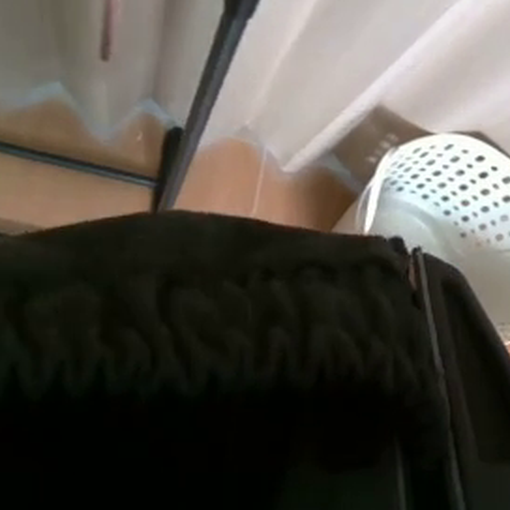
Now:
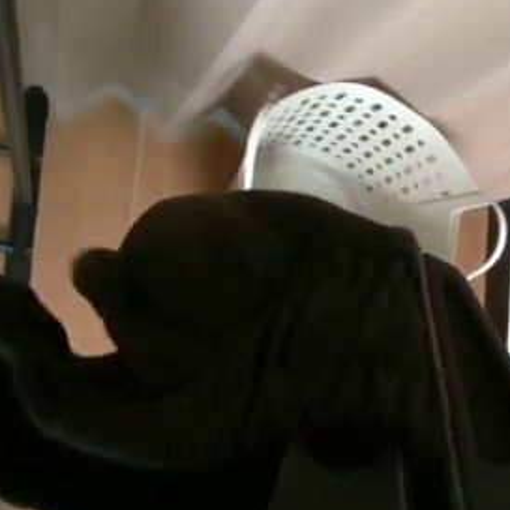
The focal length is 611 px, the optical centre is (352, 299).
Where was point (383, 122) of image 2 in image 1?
[484, 173]
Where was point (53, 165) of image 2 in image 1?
[184, 197]
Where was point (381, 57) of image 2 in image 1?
[491, 113]
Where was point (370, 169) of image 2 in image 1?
[465, 216]
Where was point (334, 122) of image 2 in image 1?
[438, 171]
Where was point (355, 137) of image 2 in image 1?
[455, 186]
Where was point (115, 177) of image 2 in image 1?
[235, 210]
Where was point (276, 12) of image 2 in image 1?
[406, 69]
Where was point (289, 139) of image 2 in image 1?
[393, 185]
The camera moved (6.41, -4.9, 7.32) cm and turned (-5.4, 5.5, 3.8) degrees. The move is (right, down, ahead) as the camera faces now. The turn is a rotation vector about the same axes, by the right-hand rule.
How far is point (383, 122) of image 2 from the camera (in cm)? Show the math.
In image 1: (484, 173)
Lens distortion: small
Corrected for the turn = (484, 173) rotated by (5.4, -5.5, -3.8) degrees = (416, 107)
Parallax in x = 416 - 383 = 33 px
Pixels from centre = 416 - 352 = 64 px
Depth = (focal length × move right - pixels from centre × move ahead) / parallax = (611 × 6.41 - 64 × 7.32) / 33 = (3916.51 - 468.48) / 33 = 3448.03 / 33 = 104.5 cm
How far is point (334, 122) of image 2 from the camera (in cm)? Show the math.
In image 1: (438, 171)
Lens distortion: small
Corrected for the turn = (438, 171) rotated by (5.4, -5.5, -3.8) degrees = (369, 107)
Parallax in x = 369 - 334 = 35 px
Pixels from centre = 369 - 352 = 17 px
Depth = (focal length × move right - pixels from centre × move ahead) / parallax = (611 × 6.41 - 17 × 7.32) / 35 = (3916.51 - 124.44) / 35 = 3792.07 / 35 = 108.3 cm
